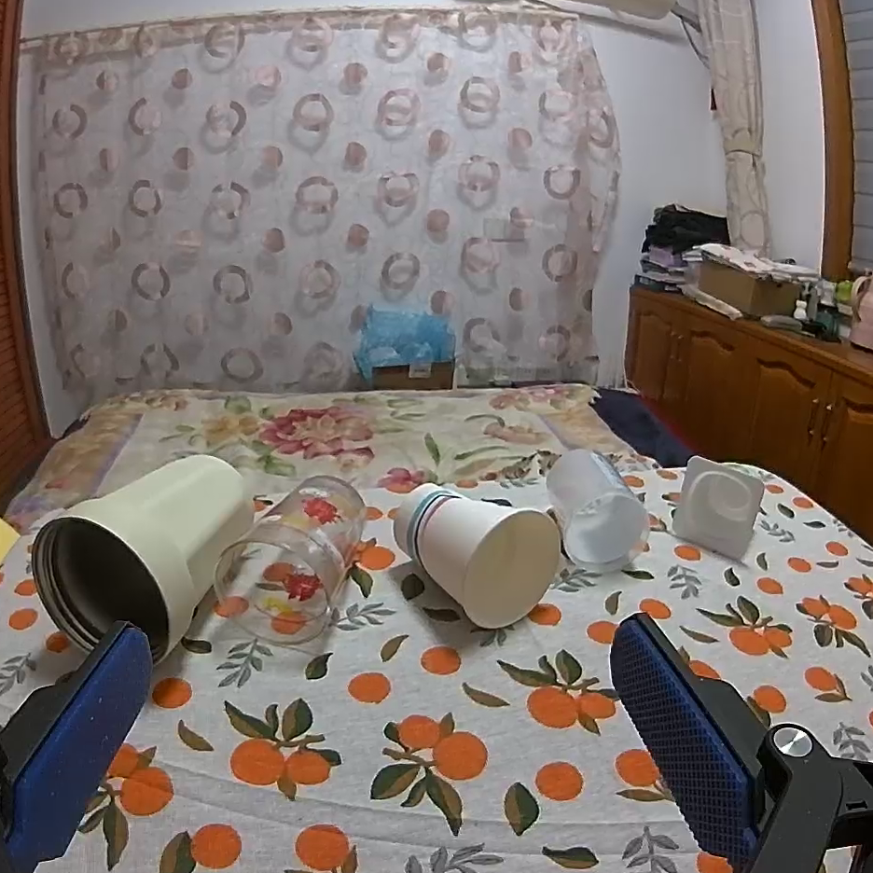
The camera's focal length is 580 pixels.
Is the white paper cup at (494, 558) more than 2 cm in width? yes
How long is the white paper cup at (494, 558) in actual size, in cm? 9.5 cm
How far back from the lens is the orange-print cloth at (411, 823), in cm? 19.9 cm
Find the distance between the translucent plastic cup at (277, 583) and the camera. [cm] 34.9 cm
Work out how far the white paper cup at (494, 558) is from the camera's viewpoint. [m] 0.294 m
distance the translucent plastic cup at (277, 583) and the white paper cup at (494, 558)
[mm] 138 mm
